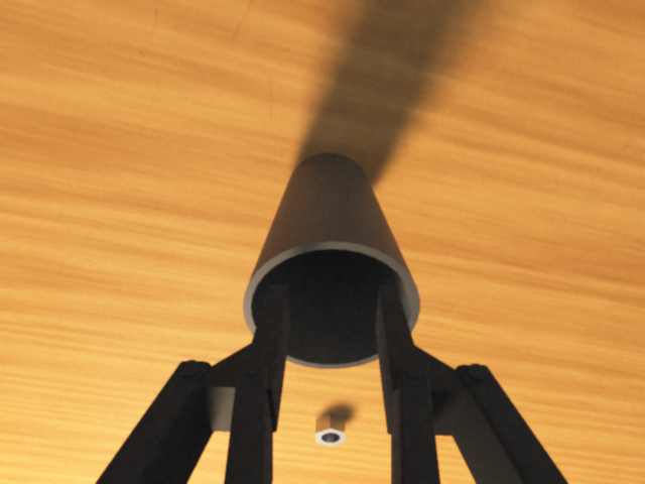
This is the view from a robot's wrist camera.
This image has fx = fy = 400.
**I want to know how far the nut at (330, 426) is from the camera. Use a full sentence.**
The picture puts the nut at (330, 426) at a depth of 13.6 inches.

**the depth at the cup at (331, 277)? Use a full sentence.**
In this image, the depth of the cup at (331, 277) is roughly 8.0 inches.

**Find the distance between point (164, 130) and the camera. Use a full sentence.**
The camera sees point (164, 130) at a depth of 8.1 inches.

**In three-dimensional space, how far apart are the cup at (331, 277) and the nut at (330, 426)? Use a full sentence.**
As the crow flies, the cup at (331, 277) to the nut at (330, 426) is 7.8 inches.

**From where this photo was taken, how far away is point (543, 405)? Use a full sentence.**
The picture puts point (543, 405) at a depth of 13.7 inches.

